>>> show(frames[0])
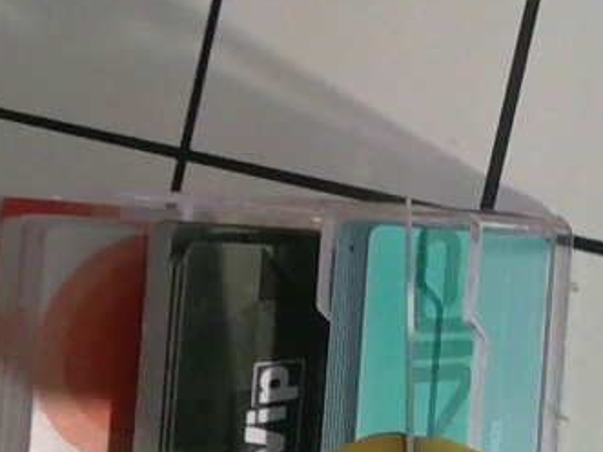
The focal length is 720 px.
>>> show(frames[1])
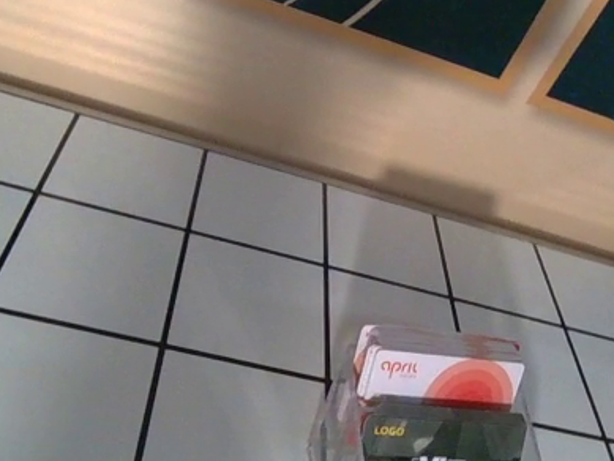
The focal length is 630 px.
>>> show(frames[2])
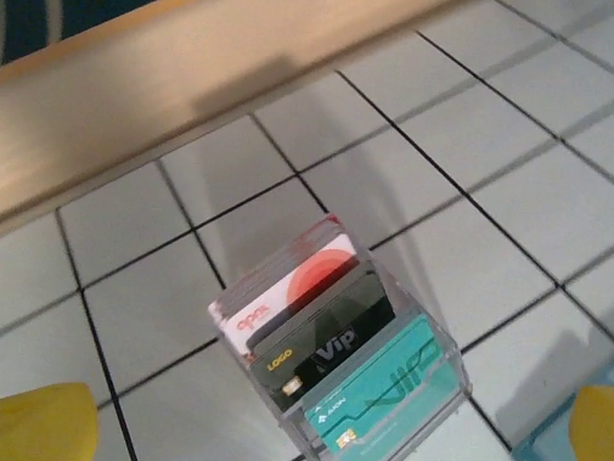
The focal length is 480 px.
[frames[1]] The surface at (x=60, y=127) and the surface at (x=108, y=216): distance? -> ~3.9 inches
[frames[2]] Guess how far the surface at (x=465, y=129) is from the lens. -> ~16.5 inches
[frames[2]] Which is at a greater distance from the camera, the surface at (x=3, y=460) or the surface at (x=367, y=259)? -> the surface at (x=367, y=259)
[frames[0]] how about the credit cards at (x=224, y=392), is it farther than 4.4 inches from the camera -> yes
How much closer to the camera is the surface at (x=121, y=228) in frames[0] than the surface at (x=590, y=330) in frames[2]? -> 5.4 inches
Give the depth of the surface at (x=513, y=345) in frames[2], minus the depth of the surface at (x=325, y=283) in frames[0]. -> 5.7 inches
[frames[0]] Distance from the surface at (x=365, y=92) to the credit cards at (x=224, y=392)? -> ~3.8 inches
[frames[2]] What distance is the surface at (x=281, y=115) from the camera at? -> ~18.3 inches
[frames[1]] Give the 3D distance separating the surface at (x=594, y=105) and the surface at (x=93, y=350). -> ~17.0 inches
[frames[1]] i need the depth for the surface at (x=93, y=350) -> ~13.1 inches
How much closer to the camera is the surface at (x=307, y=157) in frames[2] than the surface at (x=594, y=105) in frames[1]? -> 3.7 inches
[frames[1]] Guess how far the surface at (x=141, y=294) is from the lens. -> ~14.6 inches
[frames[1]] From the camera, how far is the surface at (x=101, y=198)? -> ~16.6 inches
